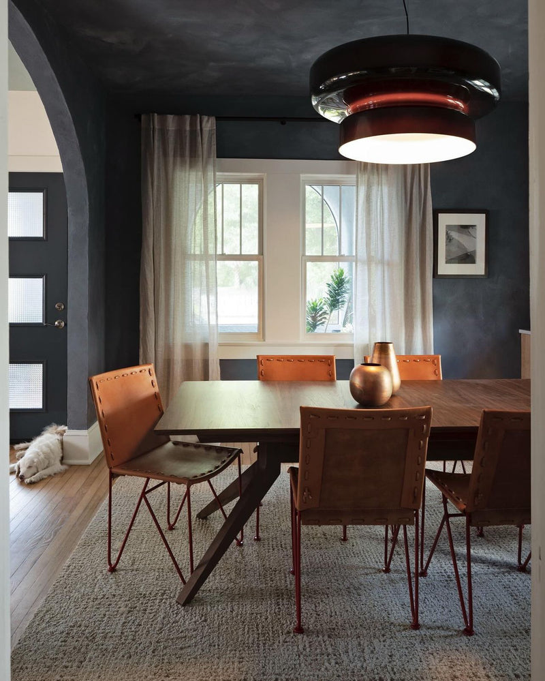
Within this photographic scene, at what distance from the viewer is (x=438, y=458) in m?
2.30

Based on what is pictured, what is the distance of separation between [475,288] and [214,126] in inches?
103

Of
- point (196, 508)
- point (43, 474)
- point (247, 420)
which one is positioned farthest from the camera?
point (43, 474)

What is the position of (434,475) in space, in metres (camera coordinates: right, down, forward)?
(0.69, 0.58, 2.41)

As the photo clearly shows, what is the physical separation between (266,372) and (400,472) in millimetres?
1483

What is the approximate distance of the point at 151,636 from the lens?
2014 millimetres

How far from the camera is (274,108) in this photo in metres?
4.77

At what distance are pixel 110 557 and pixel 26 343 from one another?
8.70ft

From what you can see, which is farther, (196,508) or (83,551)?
(196,508)

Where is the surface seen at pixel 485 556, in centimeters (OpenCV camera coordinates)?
(100, 101, 265)

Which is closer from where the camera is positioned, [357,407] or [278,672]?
[278,672]

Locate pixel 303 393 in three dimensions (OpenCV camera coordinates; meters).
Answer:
(0.15, 0.26, 2.75)

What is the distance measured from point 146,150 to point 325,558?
11.5 ft

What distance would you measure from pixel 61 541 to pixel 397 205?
11.7 ft

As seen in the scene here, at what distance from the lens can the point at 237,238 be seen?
16.3 feet

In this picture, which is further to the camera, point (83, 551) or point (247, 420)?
point (83, 551)

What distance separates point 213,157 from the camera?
15.3 feet

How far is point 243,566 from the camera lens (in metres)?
2.55

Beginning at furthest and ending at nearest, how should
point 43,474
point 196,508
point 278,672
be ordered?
1. point 43,474
2. point 196,508
3. point 278,672

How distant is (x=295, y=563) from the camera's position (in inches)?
83.7

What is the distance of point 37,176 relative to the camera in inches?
184

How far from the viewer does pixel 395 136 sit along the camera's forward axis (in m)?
2.28

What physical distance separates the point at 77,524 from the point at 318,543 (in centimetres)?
130
